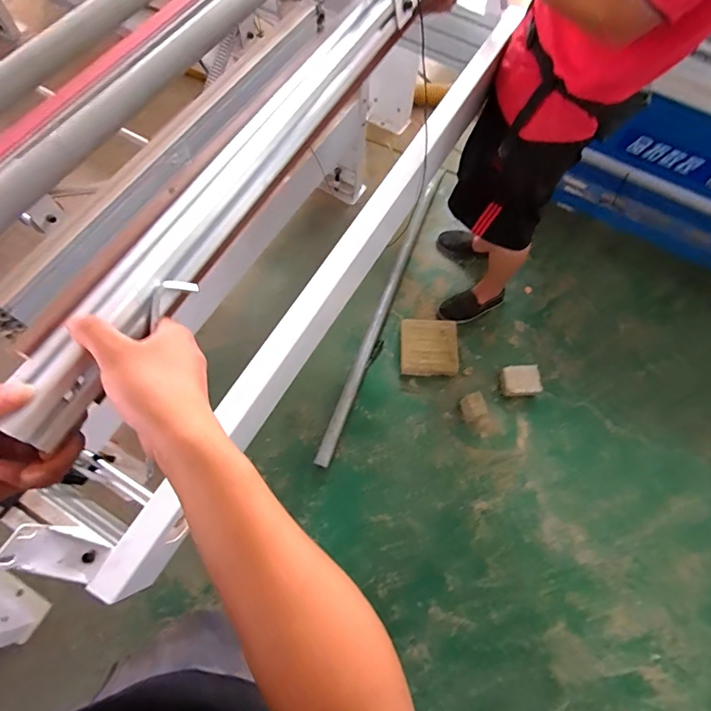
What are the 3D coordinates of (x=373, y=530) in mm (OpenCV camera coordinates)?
(54, 542, 1340)

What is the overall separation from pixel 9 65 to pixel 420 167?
764 mm

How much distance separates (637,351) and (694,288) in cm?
37.1

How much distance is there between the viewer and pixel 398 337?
5.210 ft

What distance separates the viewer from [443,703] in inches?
46.95

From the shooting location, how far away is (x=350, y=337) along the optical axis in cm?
162.0

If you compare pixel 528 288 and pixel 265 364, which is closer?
pixel 265 364

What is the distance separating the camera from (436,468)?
4.636 ft

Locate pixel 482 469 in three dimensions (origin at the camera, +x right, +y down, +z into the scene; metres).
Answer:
(0.424, 0.382, 1.447)

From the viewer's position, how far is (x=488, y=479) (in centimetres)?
142.6

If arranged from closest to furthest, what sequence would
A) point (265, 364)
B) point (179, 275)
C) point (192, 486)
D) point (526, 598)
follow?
point (192, 486), point (179, 275), point (265, 364), point (526, 598)

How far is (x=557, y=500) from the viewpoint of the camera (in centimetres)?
138.0

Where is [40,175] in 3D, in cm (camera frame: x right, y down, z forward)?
(-51.2, -29.3, 70.5)

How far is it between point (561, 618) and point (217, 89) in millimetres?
1678

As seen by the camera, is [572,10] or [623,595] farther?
[623,595]

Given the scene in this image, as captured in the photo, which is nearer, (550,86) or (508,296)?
(550,86)

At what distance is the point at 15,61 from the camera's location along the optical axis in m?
0.784

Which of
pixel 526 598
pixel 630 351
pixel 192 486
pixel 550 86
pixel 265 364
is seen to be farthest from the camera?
pixel 630 351

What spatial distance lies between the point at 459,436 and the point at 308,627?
127.1 centimetres

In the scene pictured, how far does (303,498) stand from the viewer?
1382 mm

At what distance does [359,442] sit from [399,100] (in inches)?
59.33

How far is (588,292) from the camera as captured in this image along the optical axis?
1.711 metres

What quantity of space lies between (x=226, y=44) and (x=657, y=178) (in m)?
1.553
